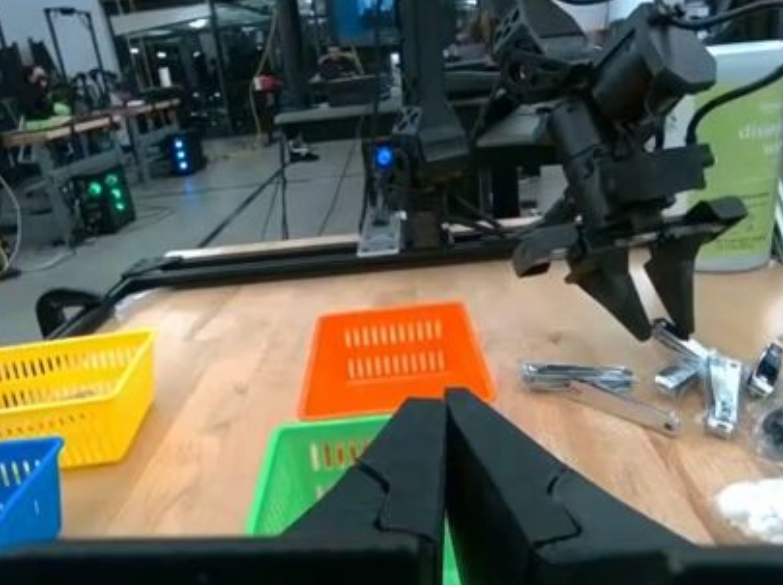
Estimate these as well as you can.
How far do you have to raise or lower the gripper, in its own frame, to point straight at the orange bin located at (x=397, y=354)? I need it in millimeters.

It's 150 millimeters down.

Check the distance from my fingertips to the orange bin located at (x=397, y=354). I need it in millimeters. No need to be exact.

Distance is 379 millimeters.

